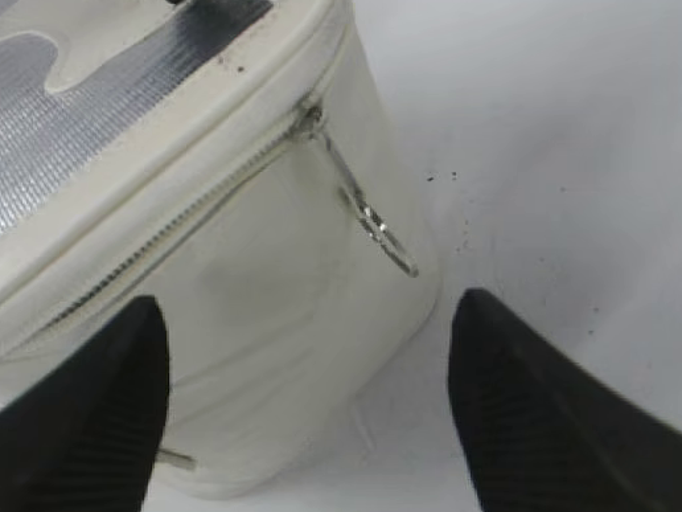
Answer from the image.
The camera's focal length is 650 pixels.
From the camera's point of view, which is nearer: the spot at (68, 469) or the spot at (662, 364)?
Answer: spot at (68, 469)
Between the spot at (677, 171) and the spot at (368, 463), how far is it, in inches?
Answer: 6
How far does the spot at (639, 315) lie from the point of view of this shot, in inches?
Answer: 9
